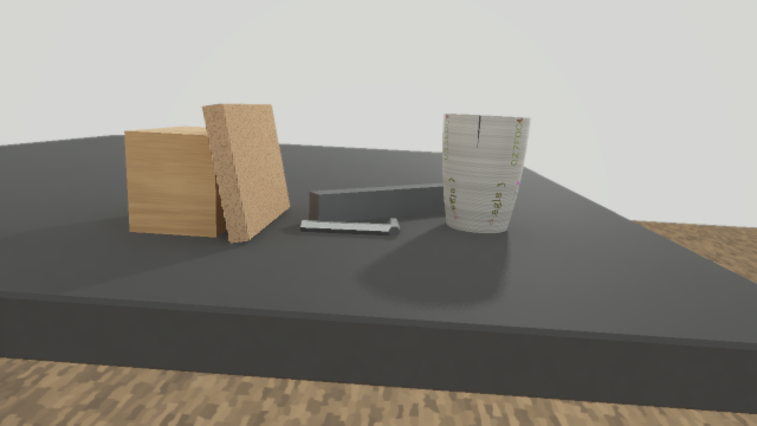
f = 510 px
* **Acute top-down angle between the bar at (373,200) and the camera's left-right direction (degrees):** 35
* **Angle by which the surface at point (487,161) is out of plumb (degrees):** 4
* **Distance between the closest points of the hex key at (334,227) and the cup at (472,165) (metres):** 0.038
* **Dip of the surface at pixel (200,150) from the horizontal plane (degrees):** 90
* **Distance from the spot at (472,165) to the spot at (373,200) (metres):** 0.079
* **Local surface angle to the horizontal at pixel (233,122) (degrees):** 79
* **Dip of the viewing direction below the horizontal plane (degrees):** 12
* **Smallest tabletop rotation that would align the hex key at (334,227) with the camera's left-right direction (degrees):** 0
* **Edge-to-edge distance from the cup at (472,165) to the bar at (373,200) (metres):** 0.023
